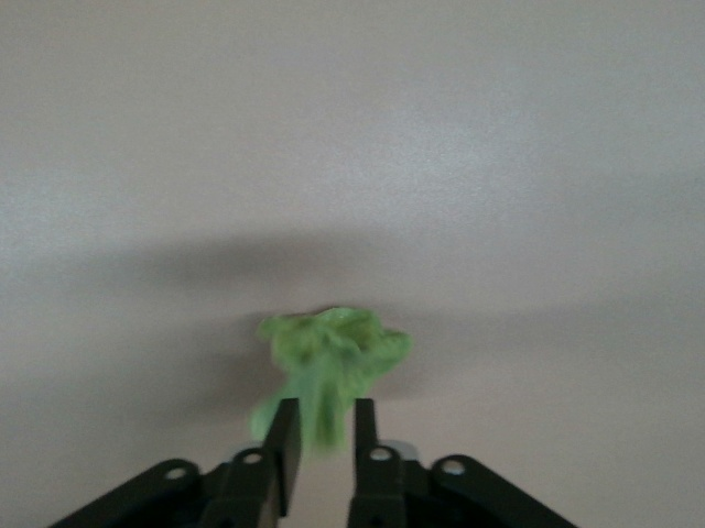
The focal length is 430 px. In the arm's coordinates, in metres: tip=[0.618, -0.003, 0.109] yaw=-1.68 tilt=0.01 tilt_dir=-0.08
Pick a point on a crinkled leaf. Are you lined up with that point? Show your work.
Crinkled leaf: at (336, 343)
Where the gripper would land: (330, 391)
Offset right in the picture ≈ 0.003 m
Offset up in the picture ≈ 0.018 m
Picture right, in the arm's axes = (cos(yaw), sin(yaw)) = (cos(-1.68), sin(-1.68)) = (-0.109, -0.994)
Picture up, in the arm's axes = (-sin(yaw), cos(yaw)) = (0.994, -0.109)
Move = offset right × picture right + offset up × picture up = 0.003 × (-0.109, -0.994) + 0.018 × (0.994, -0.109) = (0.018, -0.005) m
Target = tip + move = (0.618, -0.003) + (0.018, -0.005) = (0.636, -0.008) m
Length of the move = √(0.018² + (-0.005)²) = 0.019 m
Lined up (within 0.02 m)? 0.019 < 0.02, so yes
